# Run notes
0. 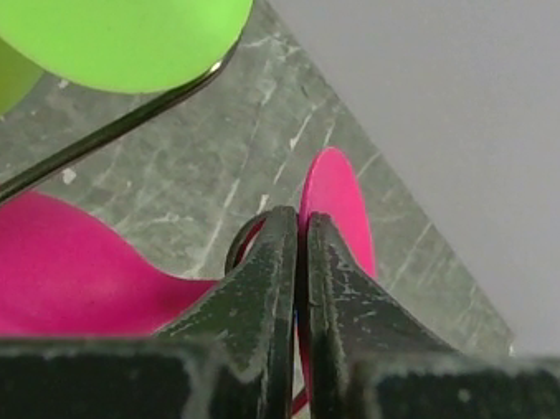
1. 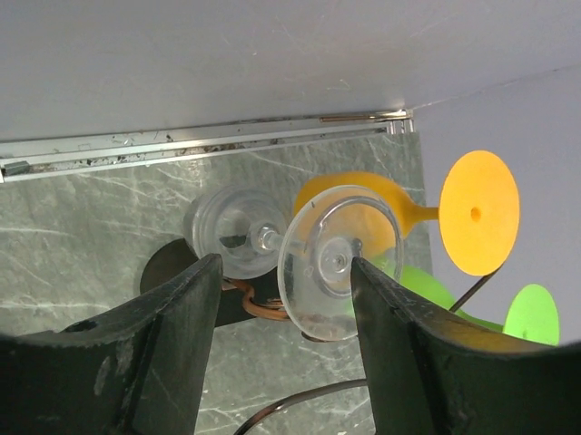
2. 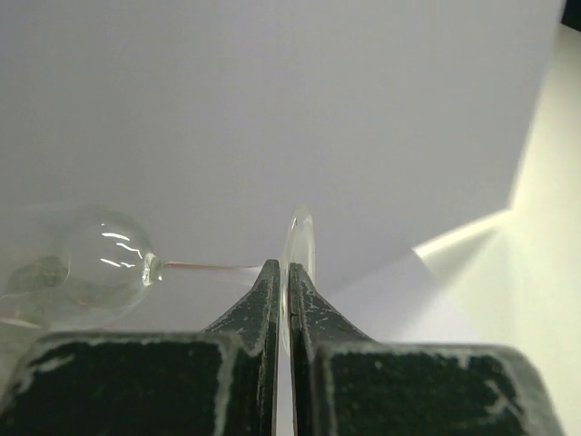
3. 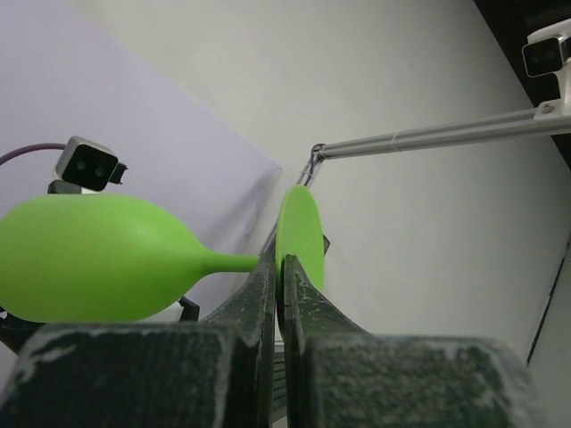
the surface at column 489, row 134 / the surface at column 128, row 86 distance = 0.76 m
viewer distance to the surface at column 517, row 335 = 1.95 m
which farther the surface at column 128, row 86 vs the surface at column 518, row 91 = the surface at column 518, row 91
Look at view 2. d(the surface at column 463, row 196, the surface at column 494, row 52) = 0.40 m
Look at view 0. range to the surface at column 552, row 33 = 0.51 m
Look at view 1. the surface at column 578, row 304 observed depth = 0.51 m
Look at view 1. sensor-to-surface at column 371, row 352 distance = 0.11 m
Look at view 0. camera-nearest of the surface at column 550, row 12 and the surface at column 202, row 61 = the surface at column 202, row 61
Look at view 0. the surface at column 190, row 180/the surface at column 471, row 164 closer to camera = the surface at column 190, row 180
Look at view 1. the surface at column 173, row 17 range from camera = 0.15 m
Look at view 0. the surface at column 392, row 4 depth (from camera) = 0.57 m
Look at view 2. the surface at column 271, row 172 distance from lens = 0.74 m
